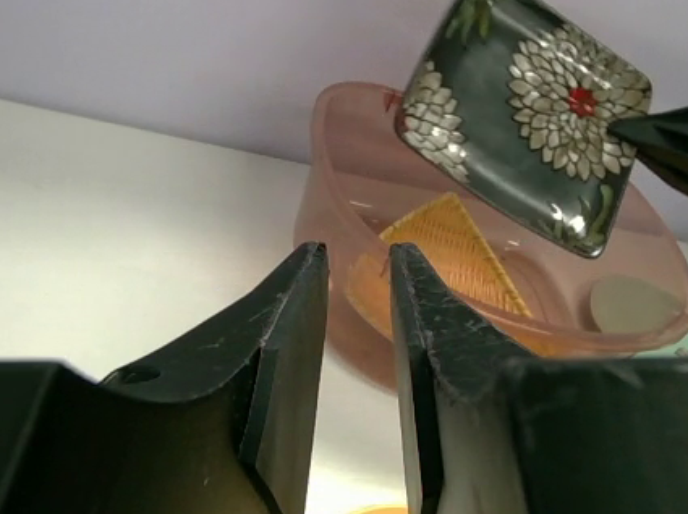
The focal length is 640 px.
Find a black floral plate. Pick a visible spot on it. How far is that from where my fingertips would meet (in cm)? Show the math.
Where the fingertips would meet: pixel (355, 253), depth ≈ 14.9 cm
Black floral plate: pixel (513, 97), depth ≈ 51.1 cm
Forward = object depth - fingertip depth = 51.1 - 14.9 = 36.2 cm
Right of the fingertips ≈ 11.4 cm
Down from the fingertips ≈ -8.6 cm
Total distance = √(forward² + right² + down²) = √(36.2² + 11.4² + (-8.6)²) = 38.9 cm
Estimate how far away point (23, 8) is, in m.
0.633
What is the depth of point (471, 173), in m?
0.471
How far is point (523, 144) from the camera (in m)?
0.496
